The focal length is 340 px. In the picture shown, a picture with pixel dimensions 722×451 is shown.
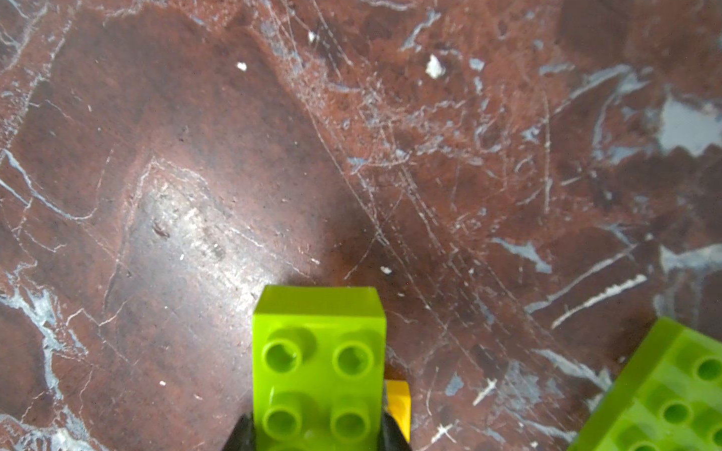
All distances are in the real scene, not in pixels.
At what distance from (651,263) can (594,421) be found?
56mm

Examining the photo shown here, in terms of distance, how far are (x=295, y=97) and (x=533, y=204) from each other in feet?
0.29

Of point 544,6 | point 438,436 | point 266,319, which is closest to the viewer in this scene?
point 266,319

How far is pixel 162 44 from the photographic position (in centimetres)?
11.3

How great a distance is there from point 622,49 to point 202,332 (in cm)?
17.1

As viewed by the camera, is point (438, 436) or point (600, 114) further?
point (438, 436)

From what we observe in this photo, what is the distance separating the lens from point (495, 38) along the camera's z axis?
0.11 metres

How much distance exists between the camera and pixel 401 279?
0.13 meters

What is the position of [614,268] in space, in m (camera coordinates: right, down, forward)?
(0.084, 0.014, 0.126)

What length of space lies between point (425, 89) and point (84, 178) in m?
0.13

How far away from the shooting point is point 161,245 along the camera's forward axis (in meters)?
0.12

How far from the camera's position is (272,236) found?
12.5 centimetres

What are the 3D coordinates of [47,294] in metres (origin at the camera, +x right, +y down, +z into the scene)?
(-0.138, 0.028, 0.129)

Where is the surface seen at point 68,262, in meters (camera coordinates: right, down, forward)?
(-0.124, 0.014, 0.127)

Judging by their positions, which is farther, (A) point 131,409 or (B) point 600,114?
(A) point 131,409

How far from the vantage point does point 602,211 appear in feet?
0.40

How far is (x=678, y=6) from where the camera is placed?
0.369 ft

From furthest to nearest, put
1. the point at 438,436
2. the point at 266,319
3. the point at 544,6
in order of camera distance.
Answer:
the point at 438,436, the point at 544,6, the point at 266,319

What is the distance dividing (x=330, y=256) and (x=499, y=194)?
0.06 meters

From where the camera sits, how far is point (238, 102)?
0.12 m

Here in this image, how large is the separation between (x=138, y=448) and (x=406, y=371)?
12.9cm

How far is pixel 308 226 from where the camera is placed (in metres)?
0.12

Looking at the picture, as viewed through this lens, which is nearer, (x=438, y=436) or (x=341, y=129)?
(x=341, y=129)
